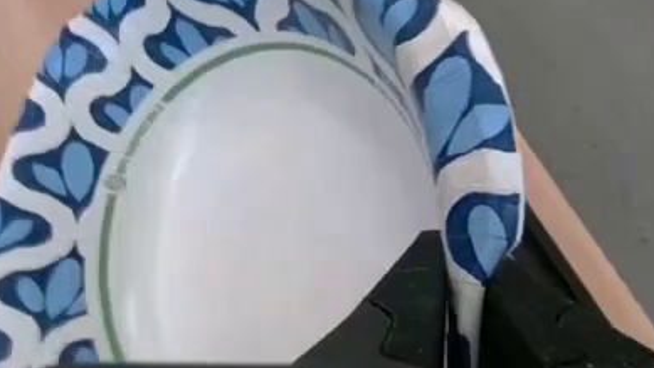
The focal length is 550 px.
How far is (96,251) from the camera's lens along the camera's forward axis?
0.183 m

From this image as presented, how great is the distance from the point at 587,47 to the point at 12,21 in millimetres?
1305

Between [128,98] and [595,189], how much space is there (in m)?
1.190

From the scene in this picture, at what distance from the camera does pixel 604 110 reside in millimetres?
1215

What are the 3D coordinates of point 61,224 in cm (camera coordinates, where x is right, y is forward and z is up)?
(-8.1, 18.1, -1.2)

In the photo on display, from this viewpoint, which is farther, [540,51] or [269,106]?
[540,51]

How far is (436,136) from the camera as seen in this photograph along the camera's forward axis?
10.1 cm

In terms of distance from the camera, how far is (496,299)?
3.06 inches

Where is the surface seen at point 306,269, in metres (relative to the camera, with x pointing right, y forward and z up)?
(-0.005, 0.169, -0.026)

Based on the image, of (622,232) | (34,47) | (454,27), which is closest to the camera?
(454,27)

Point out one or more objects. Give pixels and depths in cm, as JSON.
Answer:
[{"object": "wide bowl", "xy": [253, 217], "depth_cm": 17.7}]

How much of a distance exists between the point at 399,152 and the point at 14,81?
15.5 centimetres

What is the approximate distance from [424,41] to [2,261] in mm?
143

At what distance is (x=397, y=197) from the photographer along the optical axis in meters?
0.154

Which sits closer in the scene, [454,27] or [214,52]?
[454,27]

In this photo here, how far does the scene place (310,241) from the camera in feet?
0.555

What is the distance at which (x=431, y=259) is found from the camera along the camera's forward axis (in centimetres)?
9.0

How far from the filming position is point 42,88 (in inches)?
6.93
